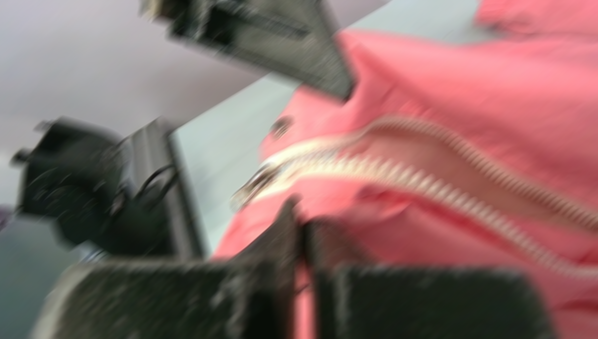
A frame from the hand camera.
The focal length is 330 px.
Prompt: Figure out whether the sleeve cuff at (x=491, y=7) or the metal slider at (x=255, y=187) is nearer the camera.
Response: The metal slider

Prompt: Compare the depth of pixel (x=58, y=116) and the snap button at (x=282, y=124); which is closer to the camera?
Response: The snap button at (x=282, y=124)

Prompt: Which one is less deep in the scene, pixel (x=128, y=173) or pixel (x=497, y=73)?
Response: Pixel (x=497, y=73)

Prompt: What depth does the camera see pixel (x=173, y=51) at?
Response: 57 centimetres

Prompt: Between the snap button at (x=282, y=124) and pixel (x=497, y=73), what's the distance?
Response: 10 centimetres

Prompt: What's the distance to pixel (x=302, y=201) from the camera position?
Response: 13 centimetres

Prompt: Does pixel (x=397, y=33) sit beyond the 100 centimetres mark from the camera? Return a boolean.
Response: False

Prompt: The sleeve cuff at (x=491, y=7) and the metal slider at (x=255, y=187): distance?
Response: 40 centimetres

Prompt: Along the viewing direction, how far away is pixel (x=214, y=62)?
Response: 61 centimetres

